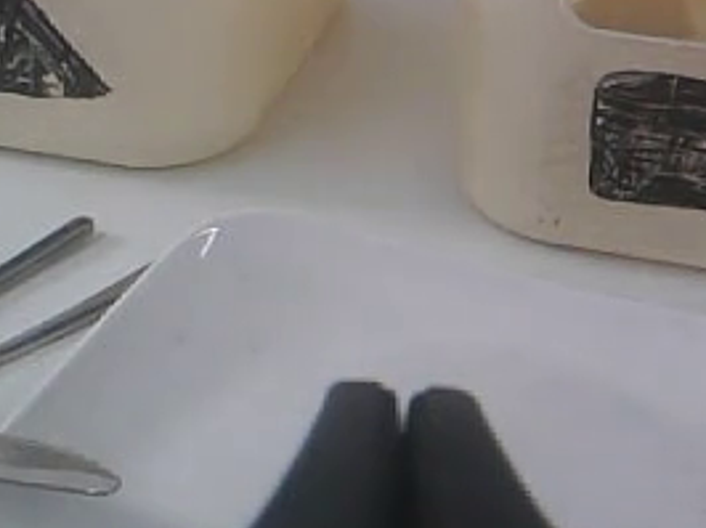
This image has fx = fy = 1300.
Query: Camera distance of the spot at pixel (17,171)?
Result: Roughly 0.514 m from the viewpoint.
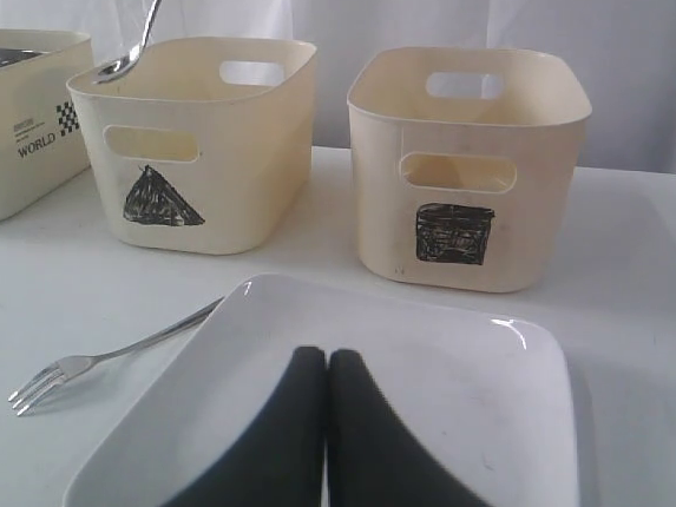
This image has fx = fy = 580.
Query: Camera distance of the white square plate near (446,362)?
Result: Roughly 0.383 m from the viewpoint.
